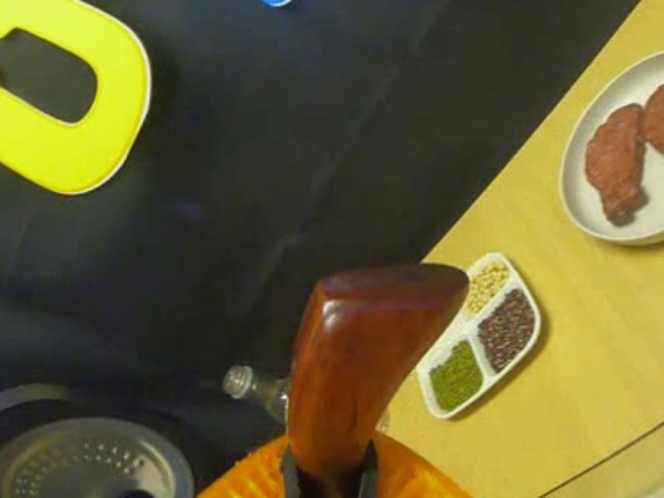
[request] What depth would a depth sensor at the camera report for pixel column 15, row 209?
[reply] It's about 29.5 inches away.
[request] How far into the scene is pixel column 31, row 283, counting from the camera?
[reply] 32.0 inches from the camera.
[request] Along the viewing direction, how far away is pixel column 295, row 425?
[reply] Estimated at 4.4 inches.
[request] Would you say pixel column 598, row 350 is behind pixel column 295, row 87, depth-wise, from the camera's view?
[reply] no
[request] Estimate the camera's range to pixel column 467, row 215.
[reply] Maybe 27.0 inches.
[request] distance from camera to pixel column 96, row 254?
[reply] I'd say 31.1 inches.
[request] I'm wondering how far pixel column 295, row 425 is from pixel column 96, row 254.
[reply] 30.5 inches or so.
